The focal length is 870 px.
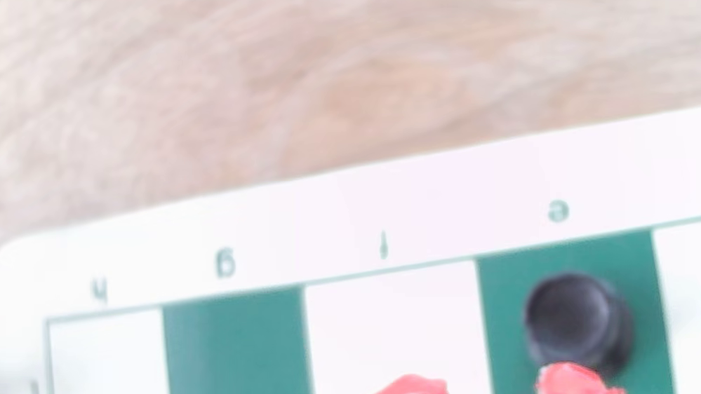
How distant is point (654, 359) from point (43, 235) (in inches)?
6.09

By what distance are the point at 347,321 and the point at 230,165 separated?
0.157 ft

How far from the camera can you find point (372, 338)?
18.1 cm

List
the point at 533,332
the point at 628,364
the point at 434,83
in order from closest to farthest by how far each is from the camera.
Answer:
the point at 533,332 → the point at 628,364 → the point at 434,83

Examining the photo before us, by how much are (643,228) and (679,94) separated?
0.030m

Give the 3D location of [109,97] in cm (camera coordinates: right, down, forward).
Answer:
(-6.5, -2.6, 22.0)

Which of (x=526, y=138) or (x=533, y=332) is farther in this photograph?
(x=526, y=138)

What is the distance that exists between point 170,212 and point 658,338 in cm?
11.5

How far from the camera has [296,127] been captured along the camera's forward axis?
0.655 ft

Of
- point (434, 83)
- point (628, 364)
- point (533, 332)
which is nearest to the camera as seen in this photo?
point (533, 332)

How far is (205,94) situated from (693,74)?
11.5 cm

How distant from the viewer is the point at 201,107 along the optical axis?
8.25 inches

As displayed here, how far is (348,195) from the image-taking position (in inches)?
7.49

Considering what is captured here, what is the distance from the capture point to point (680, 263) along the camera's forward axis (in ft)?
0.538

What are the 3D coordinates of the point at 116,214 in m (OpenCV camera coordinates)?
(-0.060, 0.004, 0.211)

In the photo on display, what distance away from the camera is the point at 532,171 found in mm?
178

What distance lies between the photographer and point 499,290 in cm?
17.5

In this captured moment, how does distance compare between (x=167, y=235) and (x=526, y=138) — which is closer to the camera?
(x=526, y=138)

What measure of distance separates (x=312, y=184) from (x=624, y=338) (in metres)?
0.077

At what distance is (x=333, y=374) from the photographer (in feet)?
0.597

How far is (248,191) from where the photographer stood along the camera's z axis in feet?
0.651

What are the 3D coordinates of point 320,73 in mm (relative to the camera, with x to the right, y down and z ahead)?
(-7, -29, 201)
